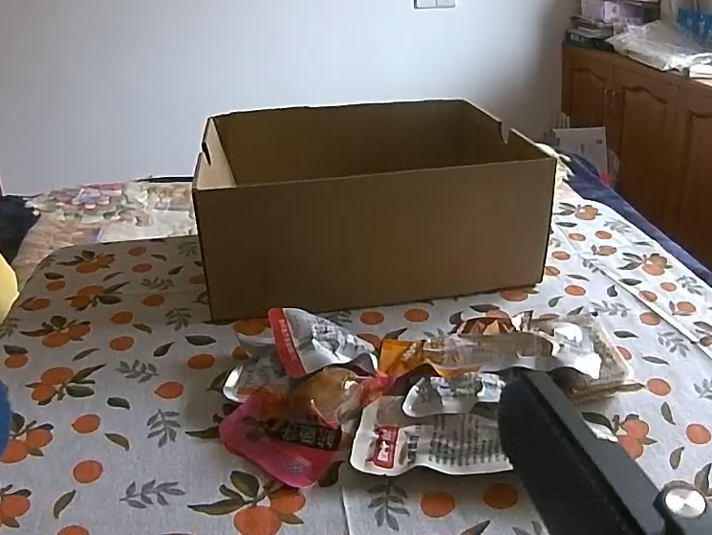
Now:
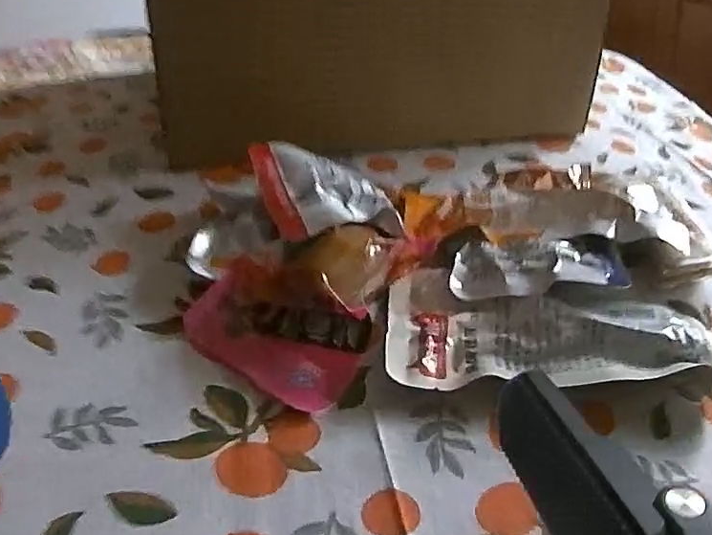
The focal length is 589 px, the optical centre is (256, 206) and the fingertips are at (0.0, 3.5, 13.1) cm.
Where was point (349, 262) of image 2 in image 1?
[330, 392]
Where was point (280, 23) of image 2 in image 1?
[293, 217]
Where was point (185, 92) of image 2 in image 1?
[223, 265]
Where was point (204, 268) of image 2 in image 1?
[234, 395]
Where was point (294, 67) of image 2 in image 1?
[305, 248]
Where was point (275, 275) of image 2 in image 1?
[282, 399]
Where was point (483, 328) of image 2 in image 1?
[423, 435]
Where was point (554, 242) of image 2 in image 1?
[484, 374]
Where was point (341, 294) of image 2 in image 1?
[323, 413]
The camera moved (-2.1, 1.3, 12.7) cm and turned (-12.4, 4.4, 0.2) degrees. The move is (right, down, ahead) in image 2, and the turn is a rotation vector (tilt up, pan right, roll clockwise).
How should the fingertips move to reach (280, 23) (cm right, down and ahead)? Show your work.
Same point in image 1: (293, 217)
Lens distortion: too large to triangulate
Depth by eye: about 32.1 cm
Right of the camera: about 1.3 cm
Down from the camera: about -10.3 cm
Offset = (right, down, depth) - fingertips = (1.3, -10.3, 32.1) - (0.0, 3.5, 13.1) = (1.3, -13.8, 19.0) cm
Would closing now pinch that exact spot? no
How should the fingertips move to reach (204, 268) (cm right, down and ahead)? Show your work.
Same point in image 1: (234, 395)
Lens distortion: too large to triangulate
Depth by eye: about 27.5 cm
Right of the camera = (x - centre x) * depth / focal length = (204 - 256) * 27.5 / 589 = -2.4 cm
Down from the camera = (y - centre y) * depth / focal length = (268 - 206) * 27.5 / 589 = 2.9 cm
Offset = (right, down, depth) - fingertips = (-2.4, 2.9, 27.5) - (0.0, 3.5, 13.1) = (-2.4, -0.6, 14.4) cm
Would closing now pinch that exact spot? no
